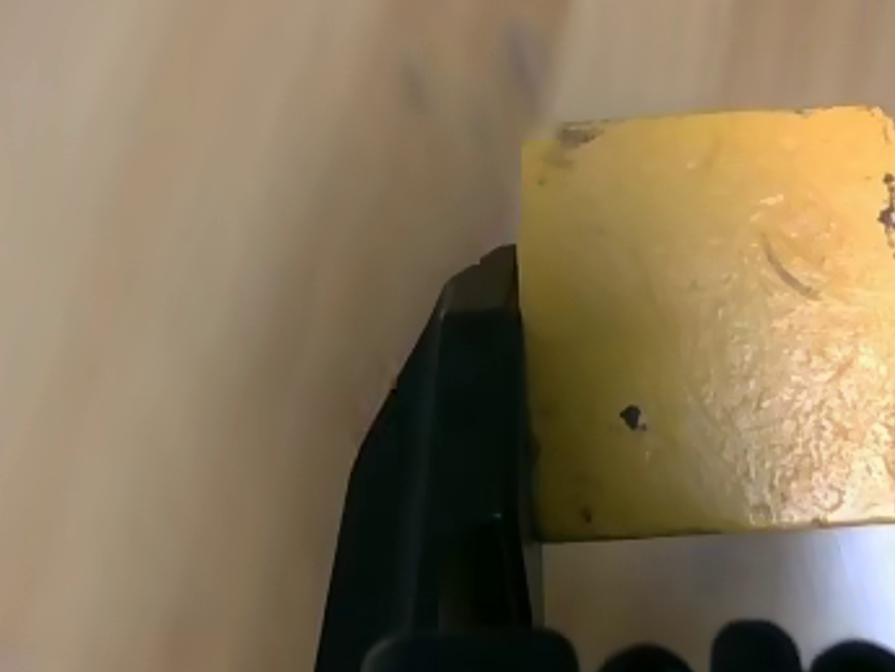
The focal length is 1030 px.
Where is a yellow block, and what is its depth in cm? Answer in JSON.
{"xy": [722, 317], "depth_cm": 10.5}
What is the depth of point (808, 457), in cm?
10.1
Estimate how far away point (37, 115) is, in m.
0.199
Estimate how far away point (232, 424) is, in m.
0.182
